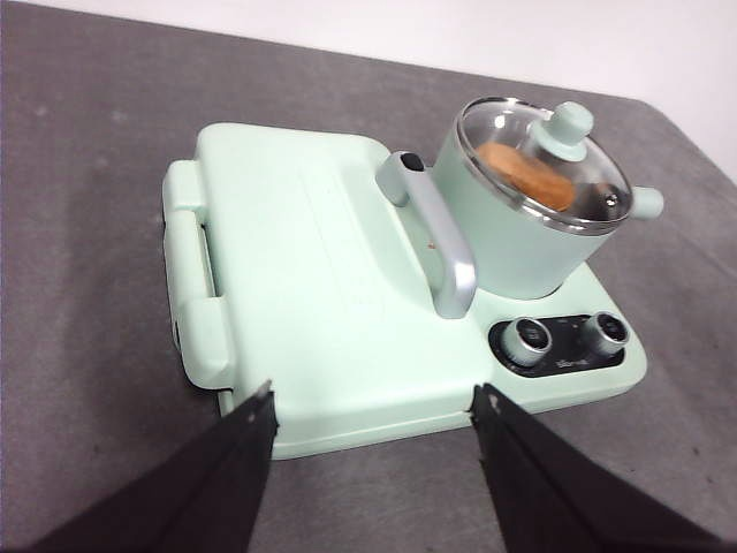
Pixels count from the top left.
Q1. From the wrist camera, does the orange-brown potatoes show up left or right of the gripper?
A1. right

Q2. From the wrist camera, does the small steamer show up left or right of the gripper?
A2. right

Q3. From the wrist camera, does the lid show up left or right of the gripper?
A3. right

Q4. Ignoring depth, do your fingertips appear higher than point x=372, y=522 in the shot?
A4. yes

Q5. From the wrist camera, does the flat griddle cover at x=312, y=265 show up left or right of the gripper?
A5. left

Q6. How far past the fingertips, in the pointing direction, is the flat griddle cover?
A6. 8.6 inches

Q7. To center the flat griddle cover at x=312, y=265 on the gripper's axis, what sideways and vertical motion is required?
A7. left: 1.7 inches, down: 1.6 inches

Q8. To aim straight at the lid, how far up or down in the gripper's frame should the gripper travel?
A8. up: 0.6 inches

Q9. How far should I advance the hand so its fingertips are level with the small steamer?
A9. 10.7 inches

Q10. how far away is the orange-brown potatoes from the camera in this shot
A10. 16.2 inches

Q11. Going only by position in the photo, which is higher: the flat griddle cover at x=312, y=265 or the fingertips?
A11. the flat griddle cover at x=312, y=265

